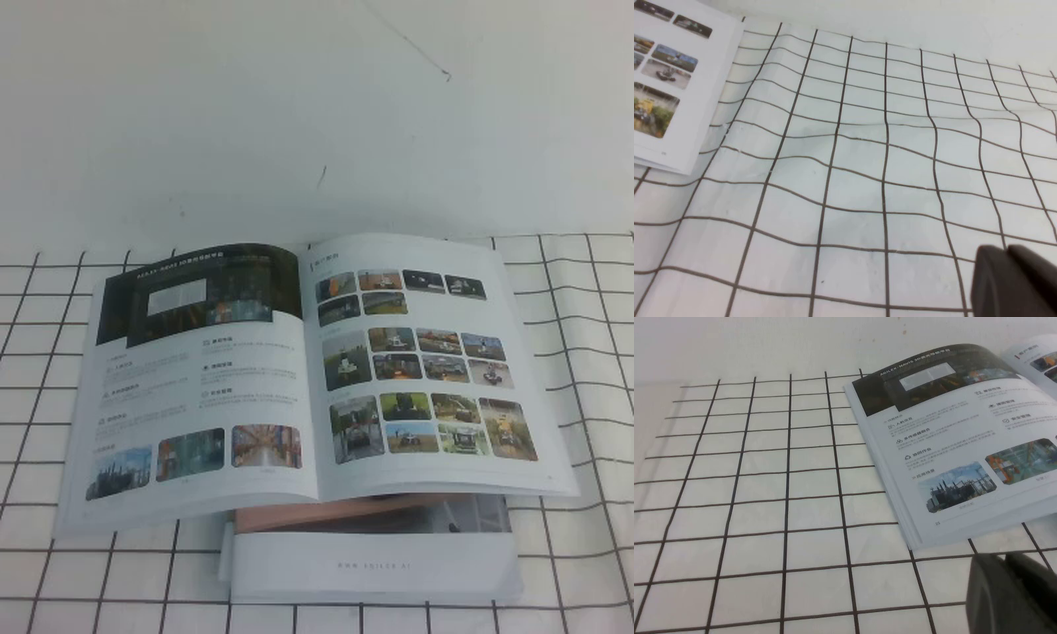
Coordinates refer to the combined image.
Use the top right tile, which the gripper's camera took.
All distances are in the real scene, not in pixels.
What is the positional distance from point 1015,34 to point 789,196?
426 mm

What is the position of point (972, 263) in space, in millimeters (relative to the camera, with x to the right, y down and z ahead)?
(94, 70, 295)

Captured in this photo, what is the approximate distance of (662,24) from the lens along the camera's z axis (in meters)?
0.429

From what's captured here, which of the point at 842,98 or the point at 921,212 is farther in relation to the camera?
the point at 842,98

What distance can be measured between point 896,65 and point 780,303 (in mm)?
363

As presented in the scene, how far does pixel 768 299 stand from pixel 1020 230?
210 millimetres

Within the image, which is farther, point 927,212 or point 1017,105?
point 1017,105

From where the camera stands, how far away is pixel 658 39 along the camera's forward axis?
0.410m

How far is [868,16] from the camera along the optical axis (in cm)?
54.9

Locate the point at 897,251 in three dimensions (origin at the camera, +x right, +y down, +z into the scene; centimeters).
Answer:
(3.8, 6.0, 29.0)

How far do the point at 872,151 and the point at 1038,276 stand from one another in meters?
0.275

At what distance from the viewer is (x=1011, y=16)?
54.1cm

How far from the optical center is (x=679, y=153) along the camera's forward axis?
1.027ft

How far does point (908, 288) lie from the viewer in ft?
0.883

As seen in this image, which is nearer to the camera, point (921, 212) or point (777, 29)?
point (921, 212)

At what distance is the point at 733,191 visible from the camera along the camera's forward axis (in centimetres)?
30.2

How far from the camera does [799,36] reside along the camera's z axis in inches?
20.70

